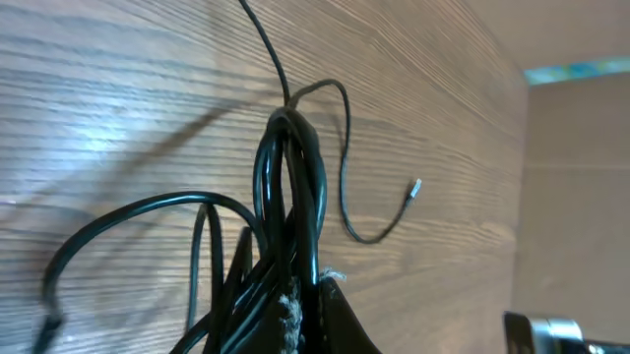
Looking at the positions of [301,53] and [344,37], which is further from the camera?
[344,37]

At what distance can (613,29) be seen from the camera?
1.891 feet

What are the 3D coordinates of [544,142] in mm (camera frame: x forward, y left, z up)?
(783, -566, 88)

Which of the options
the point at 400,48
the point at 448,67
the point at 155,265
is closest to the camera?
the point at 155,265

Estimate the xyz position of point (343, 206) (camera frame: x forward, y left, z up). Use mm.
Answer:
(351, -30, -32)

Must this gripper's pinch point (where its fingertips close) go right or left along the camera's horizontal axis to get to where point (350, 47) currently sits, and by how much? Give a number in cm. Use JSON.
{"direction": "right", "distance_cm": 3.9}

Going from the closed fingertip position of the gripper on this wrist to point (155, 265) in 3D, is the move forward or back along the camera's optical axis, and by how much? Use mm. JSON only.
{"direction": "forward", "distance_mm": 127}

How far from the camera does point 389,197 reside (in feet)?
1.355

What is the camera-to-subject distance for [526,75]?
2.607 ft

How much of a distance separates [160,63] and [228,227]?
13.1 centimetres

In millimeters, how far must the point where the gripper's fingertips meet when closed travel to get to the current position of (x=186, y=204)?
169

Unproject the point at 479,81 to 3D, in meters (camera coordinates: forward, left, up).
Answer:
(0.598, -0.309, 0.182)

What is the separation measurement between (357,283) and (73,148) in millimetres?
304

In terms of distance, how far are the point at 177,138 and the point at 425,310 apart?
1.452 ft

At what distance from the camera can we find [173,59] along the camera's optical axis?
0.225 m

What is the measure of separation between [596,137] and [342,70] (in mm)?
708

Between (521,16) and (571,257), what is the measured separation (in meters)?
0.538

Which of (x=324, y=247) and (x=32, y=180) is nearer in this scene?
(x=32, y=180)

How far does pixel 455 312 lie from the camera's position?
0.566 m

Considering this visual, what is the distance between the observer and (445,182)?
518mm

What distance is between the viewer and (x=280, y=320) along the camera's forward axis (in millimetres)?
65

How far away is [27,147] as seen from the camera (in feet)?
0.572

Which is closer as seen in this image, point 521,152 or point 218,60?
point 218,60

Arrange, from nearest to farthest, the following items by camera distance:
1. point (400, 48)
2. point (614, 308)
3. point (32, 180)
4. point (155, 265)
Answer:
point (32, 180) < point (155, 265) < point (400, 48) < point (614, 308)

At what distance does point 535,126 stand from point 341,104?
0.702 meters

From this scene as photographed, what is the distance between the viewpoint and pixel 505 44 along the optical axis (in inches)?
26.29

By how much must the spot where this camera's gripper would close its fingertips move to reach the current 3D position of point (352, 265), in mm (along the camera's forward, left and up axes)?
(273, -44, -67)
